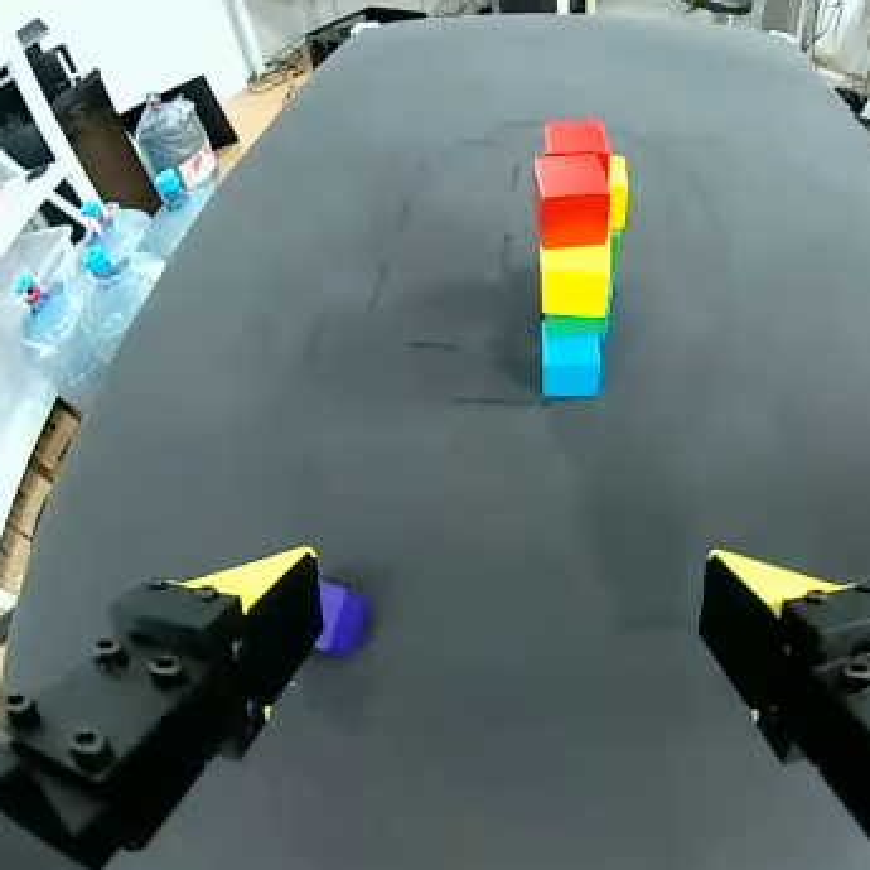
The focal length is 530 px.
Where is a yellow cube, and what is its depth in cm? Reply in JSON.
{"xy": [576, 276], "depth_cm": 23.0}
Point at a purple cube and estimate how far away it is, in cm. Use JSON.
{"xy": [346, 611], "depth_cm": 20.7}
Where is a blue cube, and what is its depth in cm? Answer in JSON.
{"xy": [571, 354], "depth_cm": 27.2}
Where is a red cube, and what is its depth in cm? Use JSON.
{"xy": [571, 182], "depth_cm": 21.5}
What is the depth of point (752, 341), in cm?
30.5
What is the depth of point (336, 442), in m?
0.28
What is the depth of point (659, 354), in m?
0.30
